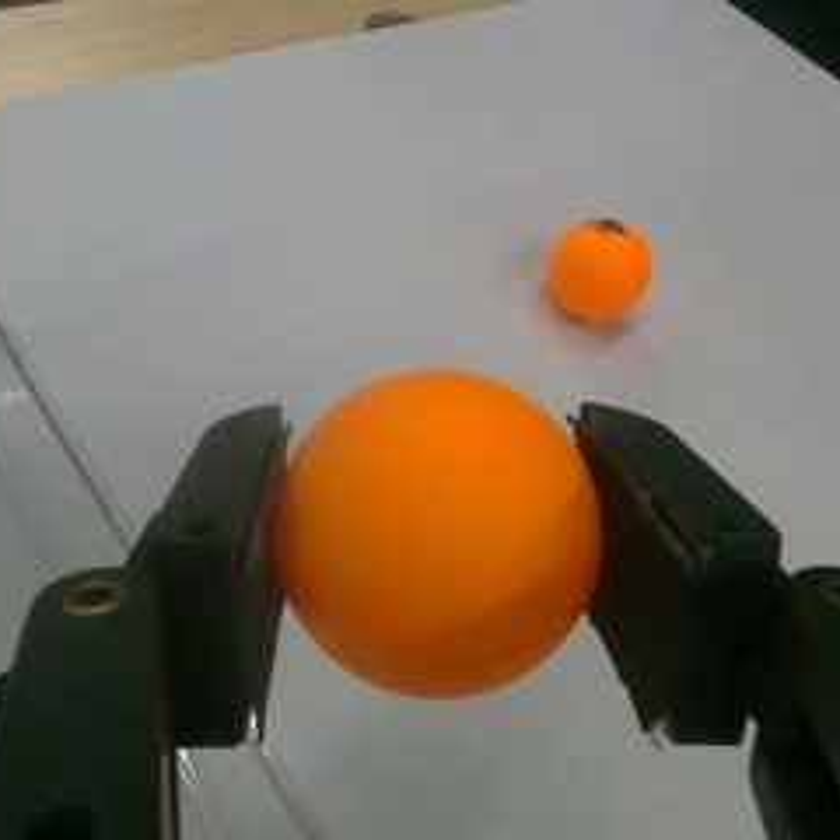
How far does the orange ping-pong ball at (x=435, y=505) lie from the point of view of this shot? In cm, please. 7.0
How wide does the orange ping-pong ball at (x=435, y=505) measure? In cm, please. 3.5
